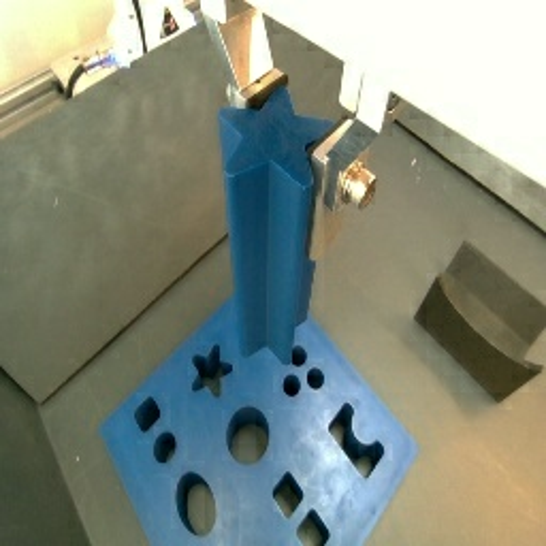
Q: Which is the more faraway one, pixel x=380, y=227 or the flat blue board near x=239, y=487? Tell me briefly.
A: My answer is pixel x=380, y=227.
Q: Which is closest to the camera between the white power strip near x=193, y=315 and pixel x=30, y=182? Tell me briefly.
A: I can't answer that: there isn't a white power strip in the photo.
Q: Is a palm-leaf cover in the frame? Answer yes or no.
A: no
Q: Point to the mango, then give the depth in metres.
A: This photo doesn't show any mango.
